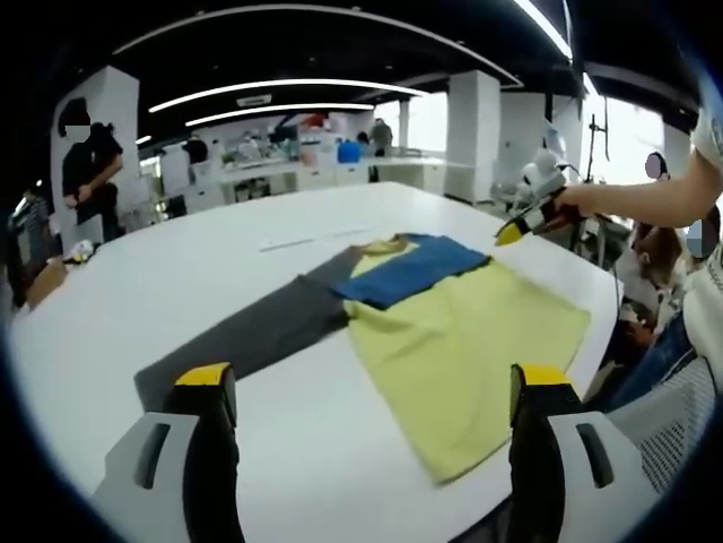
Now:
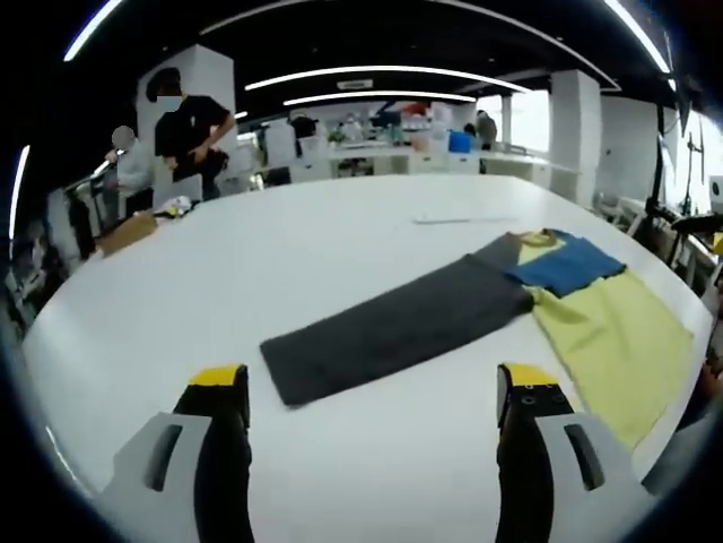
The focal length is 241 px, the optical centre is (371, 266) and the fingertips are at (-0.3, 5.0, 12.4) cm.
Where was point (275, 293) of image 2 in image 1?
[147, 331]
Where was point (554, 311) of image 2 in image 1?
[372, 323]
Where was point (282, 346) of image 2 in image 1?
[148, 377]
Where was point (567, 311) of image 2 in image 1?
[387, 322]
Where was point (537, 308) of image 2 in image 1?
[353, 322]
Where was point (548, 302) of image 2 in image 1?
[365, 315]
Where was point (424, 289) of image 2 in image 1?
[247, 314]
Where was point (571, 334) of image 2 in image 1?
[390, 344]
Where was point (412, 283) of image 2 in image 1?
[244, 309]
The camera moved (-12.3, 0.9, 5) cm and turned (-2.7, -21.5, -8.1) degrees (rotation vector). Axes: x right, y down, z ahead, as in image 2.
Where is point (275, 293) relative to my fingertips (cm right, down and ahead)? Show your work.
Same point in image 1: (147, 331)
Lens distortion: too large to triangulate
Estimated depth ≈ 31.3 cm
Right of the camera ≈ -13.4 cm
Down from the camera ≈ 3.8 cm
From the fingertips = (right, down, depth) − fingertips = (-13.4, 3.8, 31.3) − (-0.3, 5.0, 12.4) = (-13.1, -1.2, 18.9) cm
Between the fingers? no
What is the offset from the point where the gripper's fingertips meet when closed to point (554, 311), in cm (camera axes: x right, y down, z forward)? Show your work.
Same point in image 1: (372, 323)
Lens distortion: too large to triangulate
Estimated depth ≈ 22.6 cm
Right of the camera ≈ 22.1 cm
Down from the camera ≈ 5.5 cm
From the fingertips = (right, down, depth) − fingertips = (22.1, 5.5, 22.6) − (-0.3, 5.0, 12.4) = (22.4, 0.5, 10.2) cm
Between the fingers? no
